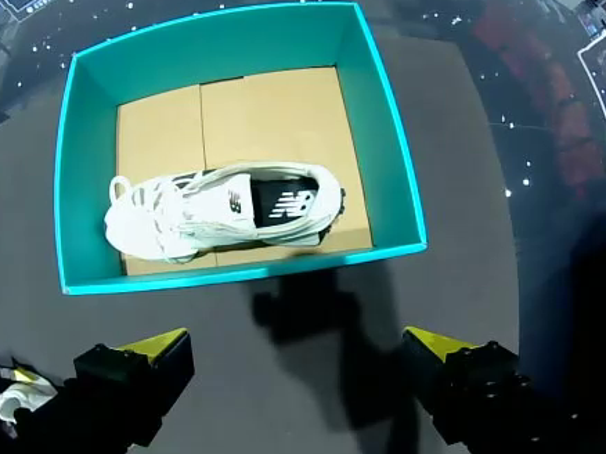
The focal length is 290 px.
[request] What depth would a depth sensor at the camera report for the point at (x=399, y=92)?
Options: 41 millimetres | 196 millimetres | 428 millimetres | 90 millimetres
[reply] 428 millimetres
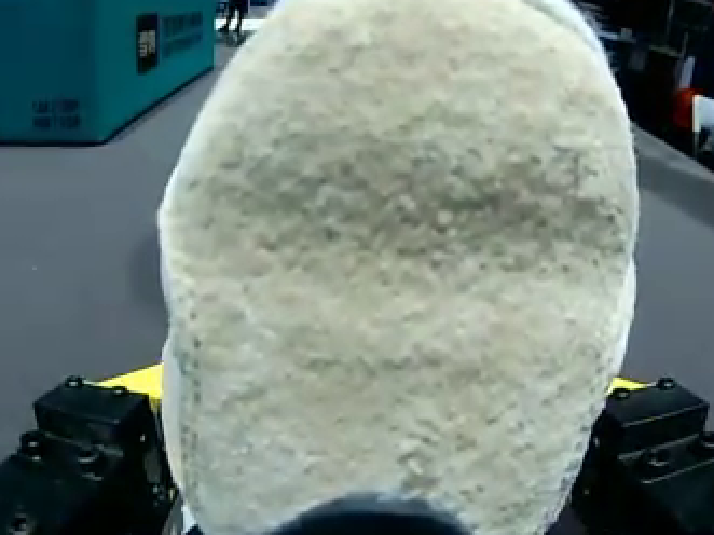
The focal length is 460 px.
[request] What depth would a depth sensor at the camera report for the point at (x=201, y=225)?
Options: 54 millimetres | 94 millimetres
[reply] 54 millimetres
